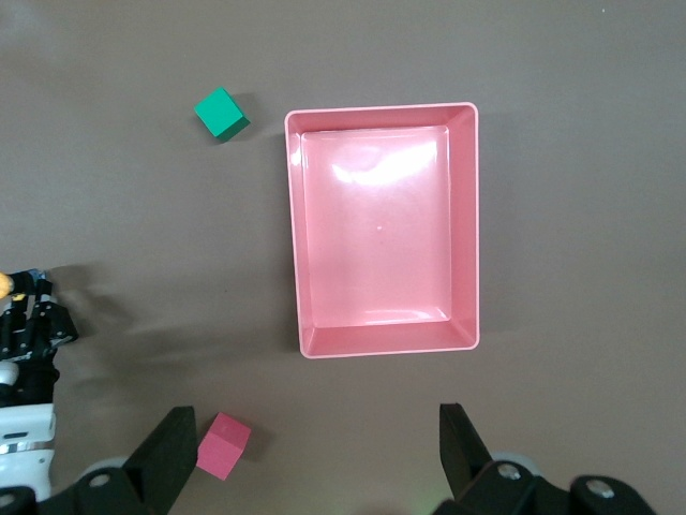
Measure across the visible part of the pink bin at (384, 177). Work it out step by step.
Physical size: about 25.2 cm
Opposite edges: (292, 235), (477, 226)
Apparent size = sqrt((477 - 292)^2 + (235 - 226)^2) = 185 px
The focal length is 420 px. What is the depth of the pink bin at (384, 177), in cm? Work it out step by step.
Depth = focal length * physical size / apparent size = 420 * 25.2 / 185 = 57.2 cm
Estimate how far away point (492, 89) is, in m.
0.601
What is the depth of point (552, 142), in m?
0.614
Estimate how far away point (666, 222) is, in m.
0.634
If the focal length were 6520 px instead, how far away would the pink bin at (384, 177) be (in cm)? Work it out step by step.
Depth = focal length * physical size / apparent size = 6520 * 25.2 / 185 = 888.1 cm
